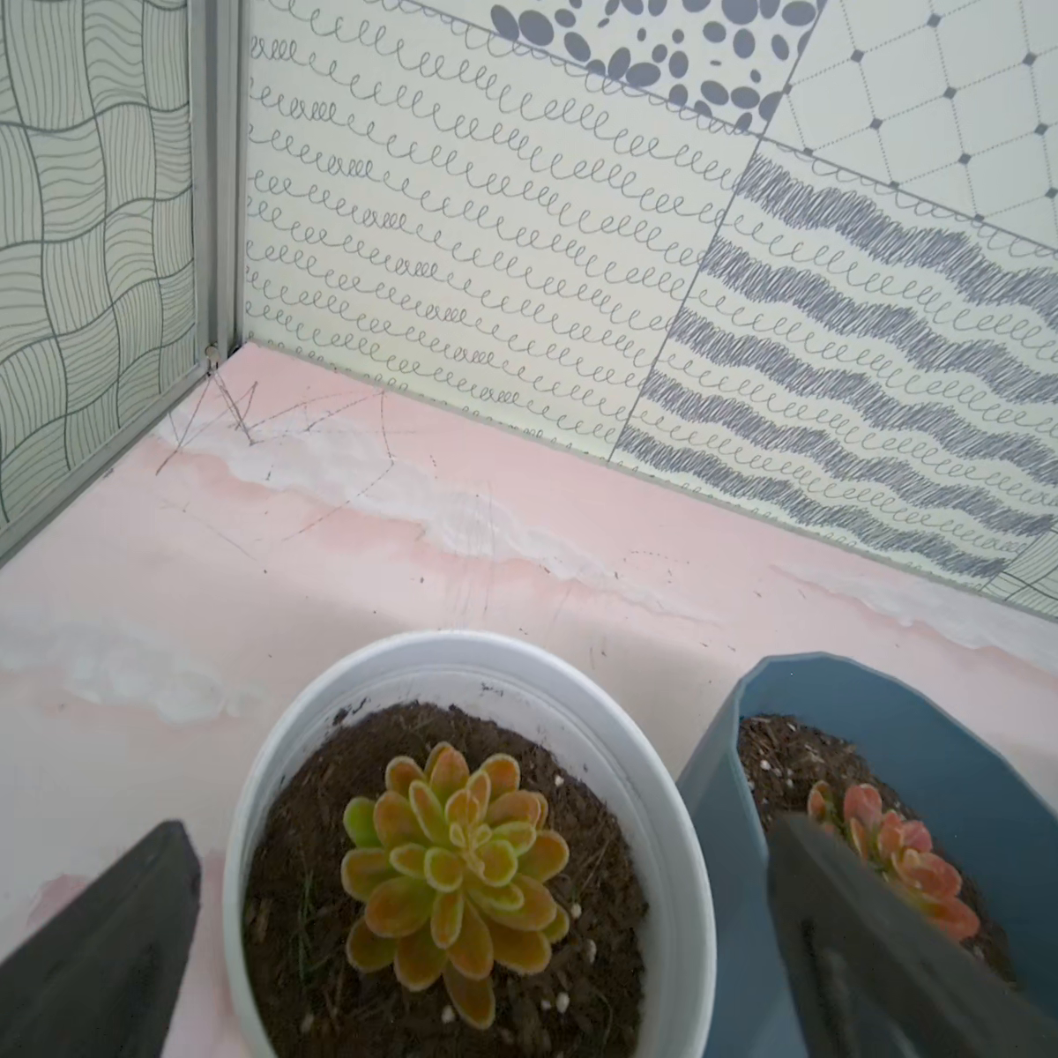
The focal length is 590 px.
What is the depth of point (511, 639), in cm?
21.6
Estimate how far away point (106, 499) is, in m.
0.362
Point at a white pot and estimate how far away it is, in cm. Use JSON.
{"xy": [485, 674], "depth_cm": 21.9}
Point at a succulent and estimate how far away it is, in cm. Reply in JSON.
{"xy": [450, 861], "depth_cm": 15.5}
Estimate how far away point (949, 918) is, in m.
0.197
